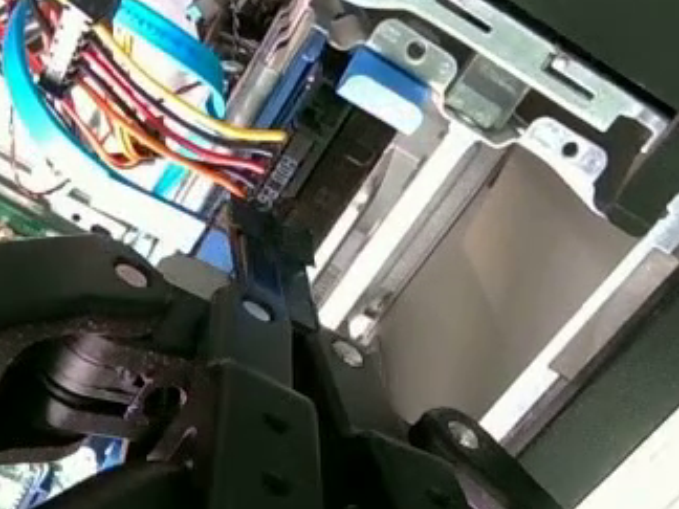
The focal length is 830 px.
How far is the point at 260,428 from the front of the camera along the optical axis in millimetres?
90

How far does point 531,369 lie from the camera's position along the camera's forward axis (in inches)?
6.97

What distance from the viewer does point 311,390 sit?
0.12m

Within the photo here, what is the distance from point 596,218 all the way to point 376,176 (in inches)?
2.57

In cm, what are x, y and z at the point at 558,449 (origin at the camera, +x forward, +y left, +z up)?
(17.7, -4.5, -4.0)

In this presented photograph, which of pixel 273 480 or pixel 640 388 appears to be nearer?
pixel 273 480

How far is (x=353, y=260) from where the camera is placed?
181 millimetres

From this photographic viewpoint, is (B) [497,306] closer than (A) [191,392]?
No

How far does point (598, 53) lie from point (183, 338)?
84 millimetres

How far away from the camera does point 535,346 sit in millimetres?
181

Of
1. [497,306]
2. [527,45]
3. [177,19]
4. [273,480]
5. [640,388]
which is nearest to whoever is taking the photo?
[273,480]

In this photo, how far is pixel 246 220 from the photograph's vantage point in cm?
15.4

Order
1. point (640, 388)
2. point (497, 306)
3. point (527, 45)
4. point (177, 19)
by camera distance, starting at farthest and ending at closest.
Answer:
1. point (177, 19)
2. point (497, 306)
3. point (640, 388)
4. point (527, 45)

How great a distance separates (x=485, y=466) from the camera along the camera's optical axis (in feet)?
0.39

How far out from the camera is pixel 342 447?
107mm

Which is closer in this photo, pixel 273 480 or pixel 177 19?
pixel 273 480

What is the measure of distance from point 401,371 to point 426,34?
0.549 ft

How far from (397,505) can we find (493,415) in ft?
0.31

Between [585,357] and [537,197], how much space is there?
0.326 ft

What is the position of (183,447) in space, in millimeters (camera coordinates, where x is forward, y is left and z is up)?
(95, 18, -23)

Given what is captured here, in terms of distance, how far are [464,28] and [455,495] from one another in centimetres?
8.4

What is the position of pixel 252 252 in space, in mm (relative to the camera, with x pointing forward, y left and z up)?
(144, 15, 0)

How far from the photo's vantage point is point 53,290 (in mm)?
98
